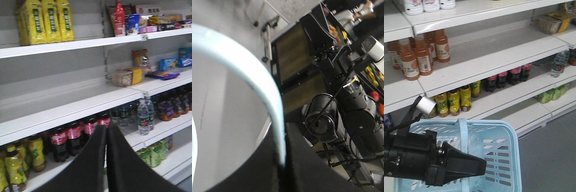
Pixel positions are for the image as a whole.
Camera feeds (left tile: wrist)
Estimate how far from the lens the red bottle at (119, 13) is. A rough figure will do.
94 centimetres, roughly.
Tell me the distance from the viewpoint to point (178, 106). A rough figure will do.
Around 136 centimetres.
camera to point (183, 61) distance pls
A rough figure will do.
It's about 152 centimetres away.
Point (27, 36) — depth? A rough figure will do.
It's about 86 centimetres away.
